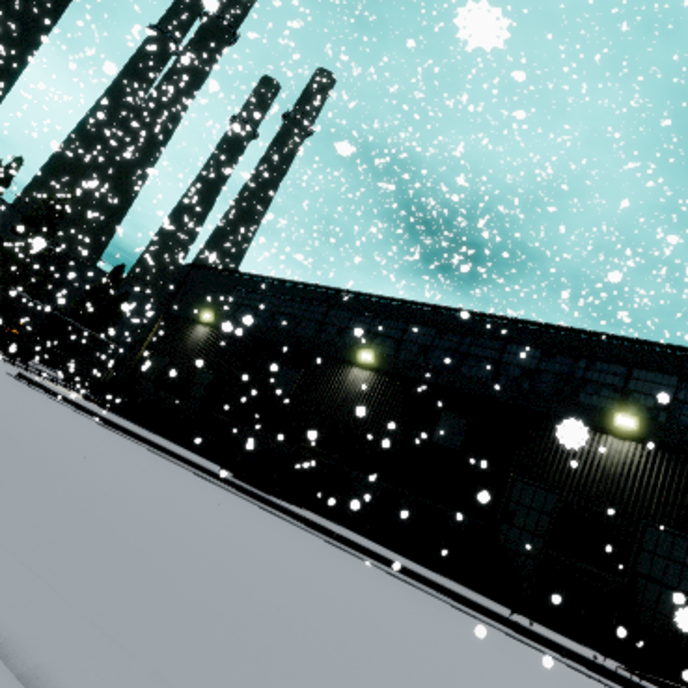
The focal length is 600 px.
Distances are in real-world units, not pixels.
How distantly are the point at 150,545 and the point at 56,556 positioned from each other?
4.56 ft

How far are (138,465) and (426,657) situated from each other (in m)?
7.73

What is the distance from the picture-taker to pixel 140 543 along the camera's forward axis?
470 cm

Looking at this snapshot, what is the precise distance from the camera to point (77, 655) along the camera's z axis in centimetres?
150

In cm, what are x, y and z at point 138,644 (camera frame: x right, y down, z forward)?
(-84, 126, 267)

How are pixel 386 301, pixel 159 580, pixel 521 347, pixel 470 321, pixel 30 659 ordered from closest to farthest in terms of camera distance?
pixel 30 659, pixel 159 580, pixel 521 347, pixel 470 321, pixel 386 301

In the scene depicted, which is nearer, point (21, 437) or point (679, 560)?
point (21, 437)

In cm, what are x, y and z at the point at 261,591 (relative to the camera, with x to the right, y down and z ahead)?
(-62, 197, 494)

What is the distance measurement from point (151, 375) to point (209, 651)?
26298 mm

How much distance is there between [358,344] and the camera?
2208 cm

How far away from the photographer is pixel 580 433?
9.75ft

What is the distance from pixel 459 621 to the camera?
9657 mm

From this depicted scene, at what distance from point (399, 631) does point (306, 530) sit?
27.3ft

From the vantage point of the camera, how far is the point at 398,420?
19.5m

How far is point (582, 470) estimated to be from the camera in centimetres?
1555

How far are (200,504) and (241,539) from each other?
2126 mm

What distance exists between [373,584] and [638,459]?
9.01m

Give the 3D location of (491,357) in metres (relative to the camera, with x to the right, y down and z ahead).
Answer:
(4.79, 0.41, 18.75)

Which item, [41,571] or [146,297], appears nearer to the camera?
[41,571]

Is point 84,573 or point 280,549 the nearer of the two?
point 84,573

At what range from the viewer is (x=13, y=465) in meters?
5.63

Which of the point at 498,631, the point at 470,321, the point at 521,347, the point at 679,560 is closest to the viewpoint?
the point at 498,631

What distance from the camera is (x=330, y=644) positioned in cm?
419
